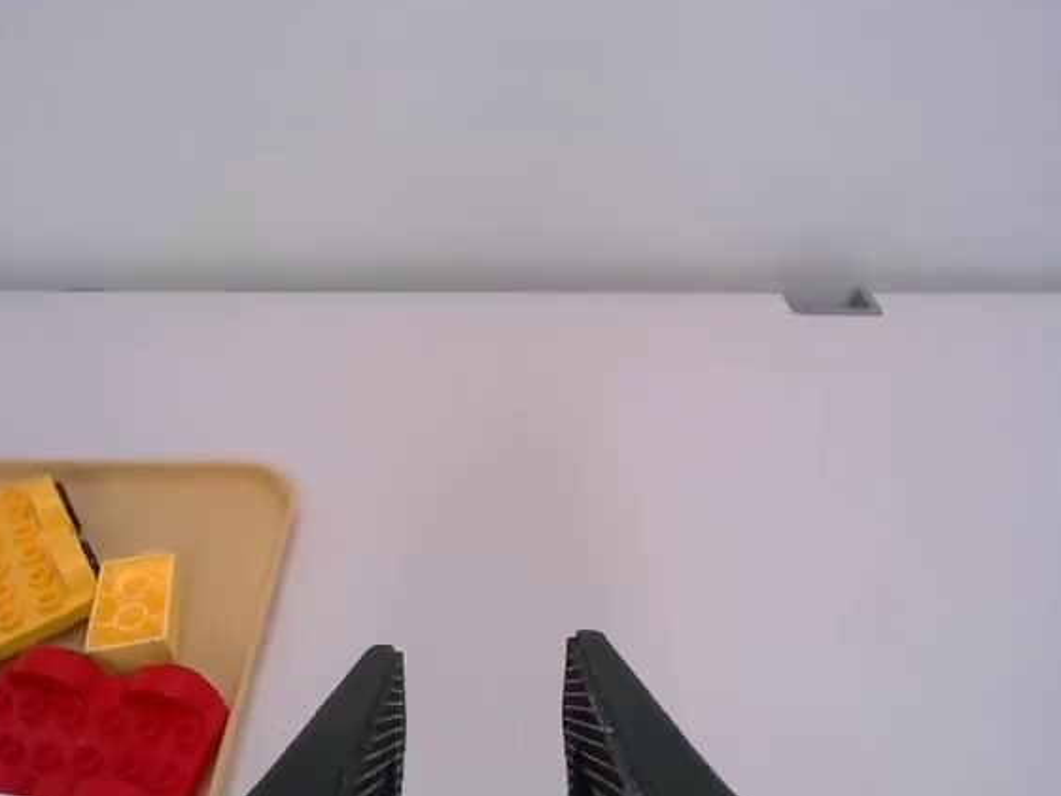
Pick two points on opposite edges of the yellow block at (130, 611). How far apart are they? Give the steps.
Actual span ~ 3.5 cm
Opposite edges: (91, 611), (176, 611)
Apparent span = 176 - 91 = 85 px
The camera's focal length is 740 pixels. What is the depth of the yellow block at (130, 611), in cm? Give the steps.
Depth = focal length * actual span / apparent span = 740 * 3.5 / 85 = 30.5 cm
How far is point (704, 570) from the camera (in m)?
0.359
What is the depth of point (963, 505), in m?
0.390
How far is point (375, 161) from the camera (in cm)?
52.8
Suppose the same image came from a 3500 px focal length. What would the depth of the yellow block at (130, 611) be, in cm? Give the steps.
Depth = focal length * actual span / apparent span = 3500 * 3.5 / 85 = 144.1 cm
